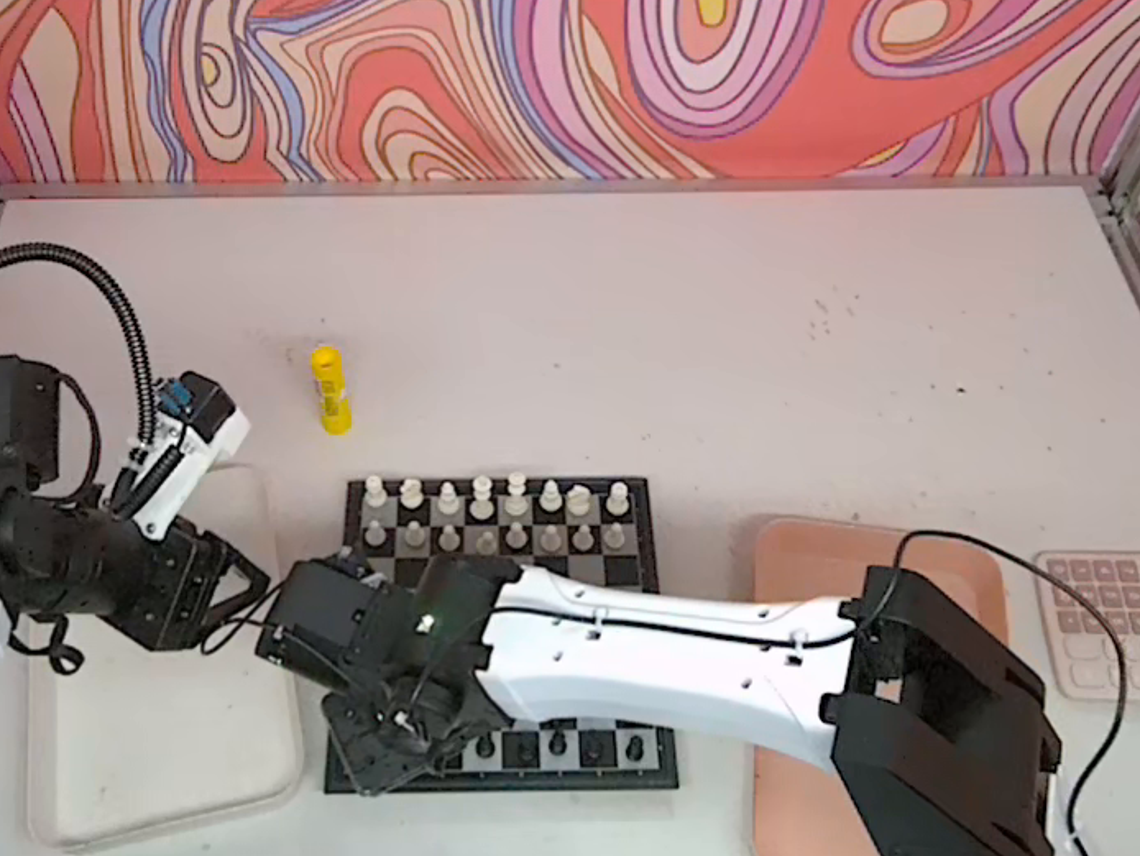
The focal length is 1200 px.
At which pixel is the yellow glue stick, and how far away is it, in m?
(327, 362), 0.989 m
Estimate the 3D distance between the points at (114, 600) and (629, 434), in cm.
51.1
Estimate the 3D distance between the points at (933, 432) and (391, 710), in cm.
63.5
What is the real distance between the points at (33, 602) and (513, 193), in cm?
75.2
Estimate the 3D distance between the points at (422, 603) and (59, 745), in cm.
41.1
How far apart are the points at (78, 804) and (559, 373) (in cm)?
51.8
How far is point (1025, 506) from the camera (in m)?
1.005
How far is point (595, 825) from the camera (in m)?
0.843
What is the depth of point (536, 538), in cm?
96.0
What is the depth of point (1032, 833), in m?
0.511
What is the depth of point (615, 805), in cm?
85.1
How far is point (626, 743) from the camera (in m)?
0.850
